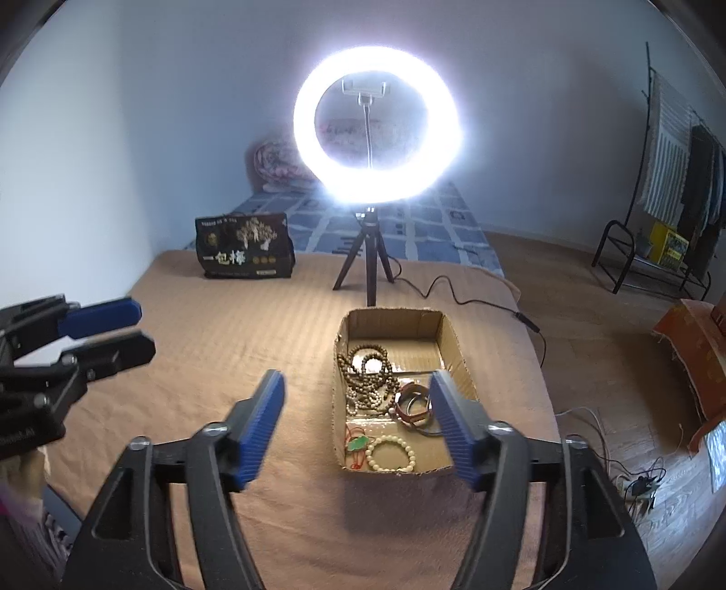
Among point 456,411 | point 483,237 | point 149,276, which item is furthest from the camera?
point 483,237

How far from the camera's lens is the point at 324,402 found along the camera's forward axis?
0.38 metres

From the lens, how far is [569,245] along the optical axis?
1.58 metres

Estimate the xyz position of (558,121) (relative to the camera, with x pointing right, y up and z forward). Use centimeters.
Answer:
(123.1, 110.0, 109.9)

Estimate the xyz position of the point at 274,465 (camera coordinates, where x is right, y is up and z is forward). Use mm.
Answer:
(-105, -210, 303)

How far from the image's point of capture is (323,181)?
450 mm

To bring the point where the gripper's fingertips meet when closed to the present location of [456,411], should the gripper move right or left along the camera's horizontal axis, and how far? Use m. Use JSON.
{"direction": "right", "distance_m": 0.032}

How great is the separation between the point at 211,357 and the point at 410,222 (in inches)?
30.03

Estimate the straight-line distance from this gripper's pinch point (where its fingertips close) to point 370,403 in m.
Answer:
0.27

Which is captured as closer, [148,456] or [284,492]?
[148,456]

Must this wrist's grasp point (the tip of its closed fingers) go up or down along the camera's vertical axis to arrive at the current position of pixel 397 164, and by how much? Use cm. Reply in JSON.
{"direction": "up", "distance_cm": 25.3}

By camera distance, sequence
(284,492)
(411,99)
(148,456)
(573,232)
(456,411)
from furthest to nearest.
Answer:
(573,232) → (411,99) → (284,492) → (456,411) → (148,456)

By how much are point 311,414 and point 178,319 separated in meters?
0.37

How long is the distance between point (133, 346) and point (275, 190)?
125.7 cm

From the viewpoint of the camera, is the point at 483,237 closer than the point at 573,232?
Yes

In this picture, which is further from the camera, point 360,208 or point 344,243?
point 344,243

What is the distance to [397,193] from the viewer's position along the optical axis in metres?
0.42

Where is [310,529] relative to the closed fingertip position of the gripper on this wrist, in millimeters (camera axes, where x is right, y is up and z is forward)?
(-55, -225, 110)

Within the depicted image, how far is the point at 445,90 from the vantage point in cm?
29.5

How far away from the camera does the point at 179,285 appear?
609 millimetres

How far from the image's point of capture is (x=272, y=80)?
1.10 meters

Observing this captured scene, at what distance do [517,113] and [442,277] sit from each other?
1.40m

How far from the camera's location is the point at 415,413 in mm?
362

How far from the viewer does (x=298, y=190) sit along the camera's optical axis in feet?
3.93

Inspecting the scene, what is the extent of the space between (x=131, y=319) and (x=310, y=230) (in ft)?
2.53

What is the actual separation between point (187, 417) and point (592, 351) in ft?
4.38

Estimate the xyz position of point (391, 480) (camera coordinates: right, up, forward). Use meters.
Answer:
(0.042, -0.220, 0.292)
